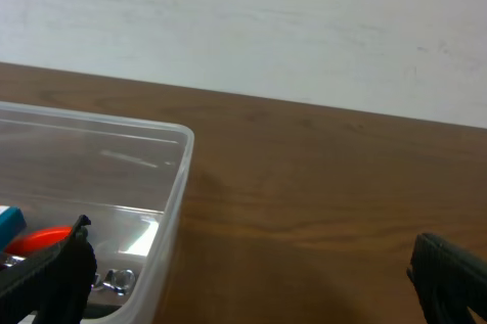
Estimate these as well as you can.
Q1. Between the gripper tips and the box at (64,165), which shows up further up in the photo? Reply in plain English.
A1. In the photo, the box at (64,165) appears further up.

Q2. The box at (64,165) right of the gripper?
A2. no

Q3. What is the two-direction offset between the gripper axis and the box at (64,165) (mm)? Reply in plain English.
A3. The sideways and vertical offset from the gripper's axis to the box at (64,165) is 176 mm left and 80 mm down.

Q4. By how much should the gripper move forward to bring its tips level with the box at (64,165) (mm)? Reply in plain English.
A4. Along the gripper's pointing direction, the box at (64,165) lies ahead of the fingertips by 201 mm.

